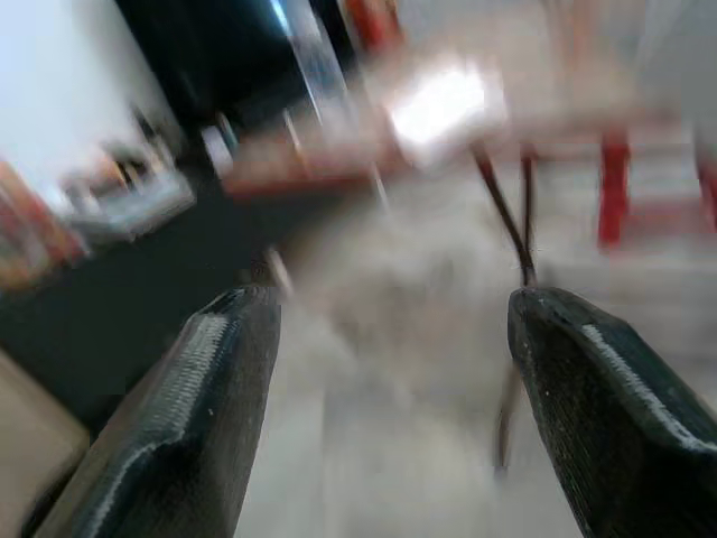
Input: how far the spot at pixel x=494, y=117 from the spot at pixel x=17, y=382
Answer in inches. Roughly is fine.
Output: Approx. 43 inches
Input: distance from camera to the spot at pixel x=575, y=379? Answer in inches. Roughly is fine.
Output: Approx. 3 inches
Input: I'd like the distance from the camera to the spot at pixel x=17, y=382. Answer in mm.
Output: Approx. 955 millimeters
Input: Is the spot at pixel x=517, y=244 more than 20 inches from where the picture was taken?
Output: Yes
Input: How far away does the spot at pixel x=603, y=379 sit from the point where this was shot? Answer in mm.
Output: Approx. 65 millimeters
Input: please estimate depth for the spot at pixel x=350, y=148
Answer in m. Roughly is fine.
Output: Approx. 0.44 meters
